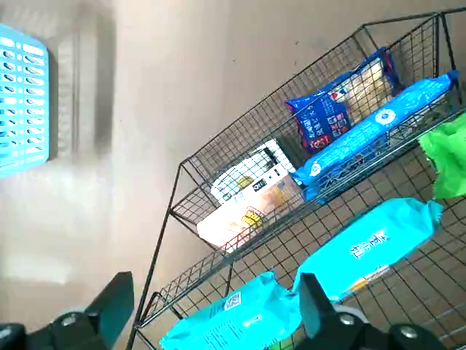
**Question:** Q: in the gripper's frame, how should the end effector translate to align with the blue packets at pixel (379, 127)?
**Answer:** Right: 19.3 cm and up: 9.3 cm.

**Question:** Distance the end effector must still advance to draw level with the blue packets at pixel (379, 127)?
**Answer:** ~21.5 cm.

